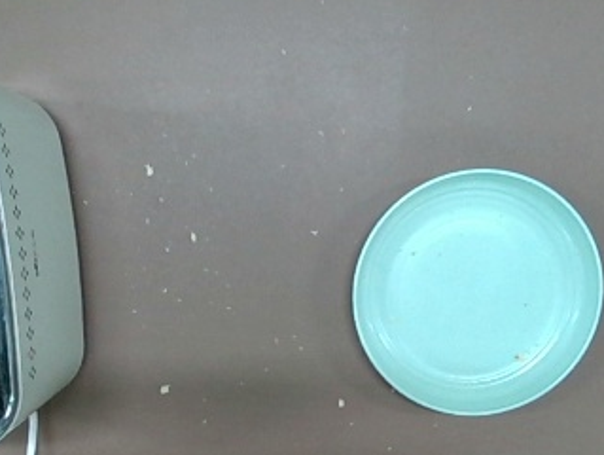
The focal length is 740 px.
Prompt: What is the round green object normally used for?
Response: Serving food

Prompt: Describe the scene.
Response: A pale green round plate sits on the right of a brownish surface, with a few crumbs on it. Part of a light-coloured appliance that looks like a toaster is at the left edge. Small pale crumbs are scattered across the surface between them.

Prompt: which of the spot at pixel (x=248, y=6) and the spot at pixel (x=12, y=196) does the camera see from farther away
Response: The spot at pixel (x=248, y=6)

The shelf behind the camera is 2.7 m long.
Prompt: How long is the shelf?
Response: 2.7 m

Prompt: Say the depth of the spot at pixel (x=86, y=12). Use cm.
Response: 60.3 centimeters

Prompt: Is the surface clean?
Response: No, it has crumbs scattered over it.

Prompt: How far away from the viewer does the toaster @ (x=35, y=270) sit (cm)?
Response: 48.5 centimeters

